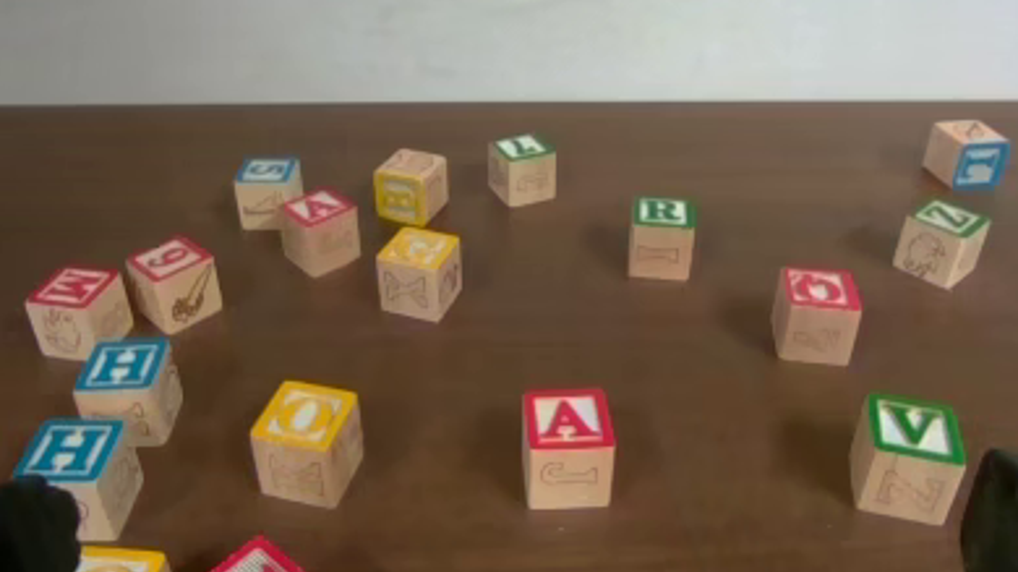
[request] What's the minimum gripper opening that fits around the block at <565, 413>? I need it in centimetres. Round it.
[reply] 3 centimetres
